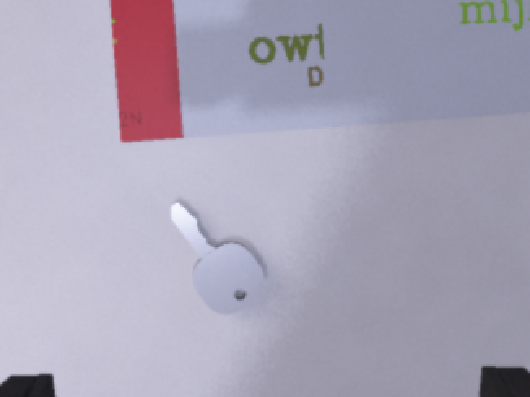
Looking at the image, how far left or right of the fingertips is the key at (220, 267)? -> Left: 1.5 cm.
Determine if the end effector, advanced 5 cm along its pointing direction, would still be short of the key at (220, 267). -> Yes.
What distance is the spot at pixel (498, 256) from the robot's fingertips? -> 15.0 cm.
